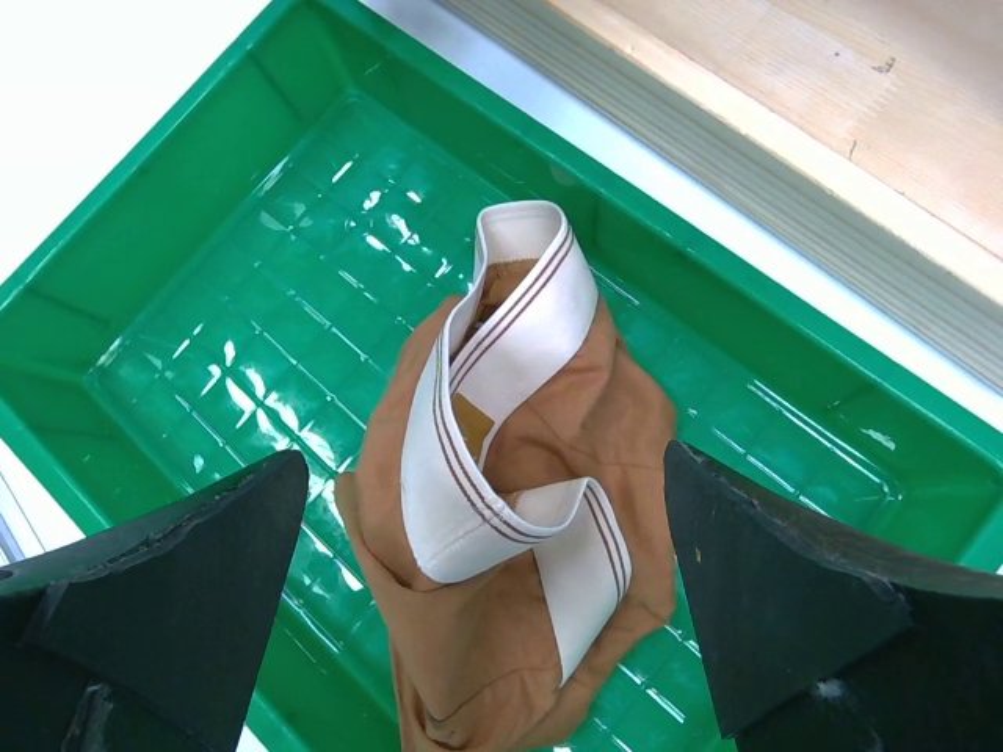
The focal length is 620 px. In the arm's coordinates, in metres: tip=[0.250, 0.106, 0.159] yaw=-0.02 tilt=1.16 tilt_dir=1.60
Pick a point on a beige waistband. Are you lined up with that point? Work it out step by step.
Beige waistband: pixel (467, 536)
Going straight down, the gripper lands at: (520, 495)
Gap right in the picture ≈ -0.012 m
Gap up in the picture ≈ -0.016 m
Picture right, in the arm's axes = (cos(yaw), sin(yaw)) = (cos(-0.02), sin(-0.02)) = (1.000, -0.020)
Picture up, in the arm's axes = (-sin(yaw), cos(yaw)) = (0.020, 1.000)
Move = gap right · picture right + gap up · picture up = -0.012 · (1.000, -0.020) + (-0.016) · (0.020, 1.000) = (-0.012, -0.016) m
Goal = tip + move = (0.250, 0.106) + (-0.012, -0.016) = (0.238, 0.090) m
Distance to move = √((-0.012)² + (-0.016)²) = 0.02000 m
Lined up (within 0.02 m)? 0.02000 ≥ 0.02, so no
